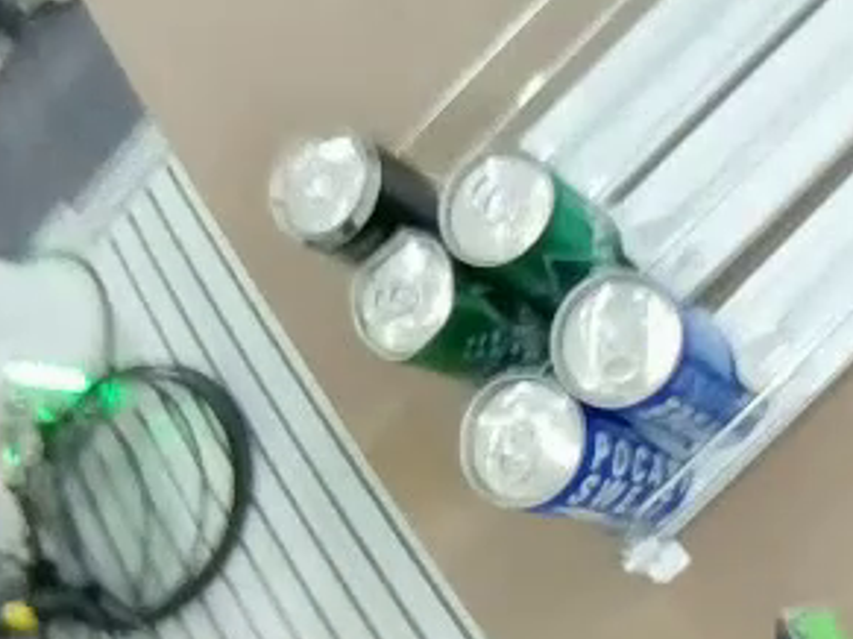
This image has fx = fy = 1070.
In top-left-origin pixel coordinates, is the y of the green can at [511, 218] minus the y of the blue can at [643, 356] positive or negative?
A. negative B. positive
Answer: A.
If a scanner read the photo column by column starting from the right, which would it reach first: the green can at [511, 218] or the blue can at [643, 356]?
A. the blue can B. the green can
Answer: A.
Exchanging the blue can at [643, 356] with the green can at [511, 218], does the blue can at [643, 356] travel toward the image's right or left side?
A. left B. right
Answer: A.
